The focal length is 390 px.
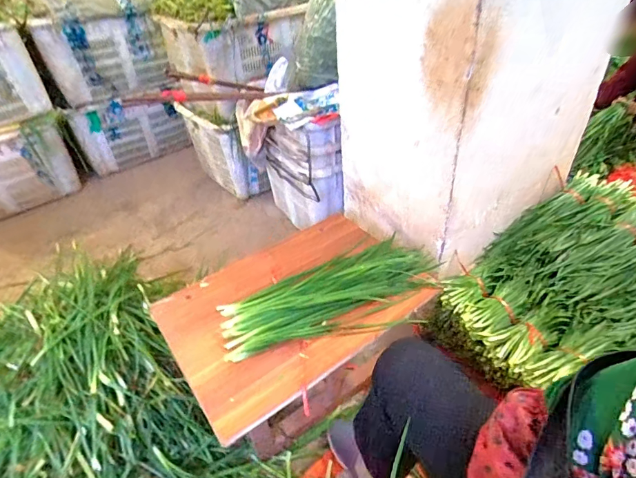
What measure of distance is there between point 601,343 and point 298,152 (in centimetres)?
90.4

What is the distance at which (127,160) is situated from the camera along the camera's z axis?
195.9 centimetres

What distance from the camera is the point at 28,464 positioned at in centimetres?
73.8

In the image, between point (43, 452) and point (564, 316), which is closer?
point (43, 452)

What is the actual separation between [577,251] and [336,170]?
0.704m

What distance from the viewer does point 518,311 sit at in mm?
972

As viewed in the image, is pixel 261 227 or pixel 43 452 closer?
pixel 43 452

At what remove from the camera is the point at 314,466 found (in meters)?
0.845

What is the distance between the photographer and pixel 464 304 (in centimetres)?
96.0

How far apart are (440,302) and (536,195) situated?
53.0 centimetres

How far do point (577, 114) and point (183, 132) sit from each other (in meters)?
1.684

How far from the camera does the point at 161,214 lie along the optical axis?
1749mm

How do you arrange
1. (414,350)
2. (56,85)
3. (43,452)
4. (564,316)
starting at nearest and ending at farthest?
(414,350) → (43,452) → (564,316) → (56,85)

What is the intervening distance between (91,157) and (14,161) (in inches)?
11.94

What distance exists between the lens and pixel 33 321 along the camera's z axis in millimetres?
843

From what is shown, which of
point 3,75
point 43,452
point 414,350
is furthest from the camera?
point 3,75

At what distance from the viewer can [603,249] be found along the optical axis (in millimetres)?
1040

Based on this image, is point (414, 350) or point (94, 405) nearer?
point (414, 350)

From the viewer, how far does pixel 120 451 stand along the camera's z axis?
2.701 feet

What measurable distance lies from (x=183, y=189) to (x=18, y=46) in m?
0.773

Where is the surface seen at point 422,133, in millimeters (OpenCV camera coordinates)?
(222, -223, 825)

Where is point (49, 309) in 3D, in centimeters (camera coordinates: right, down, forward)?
(-59.2, 15.5, 86.2)

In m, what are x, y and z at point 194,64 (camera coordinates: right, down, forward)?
(-0.438, -0.620, 1.398)
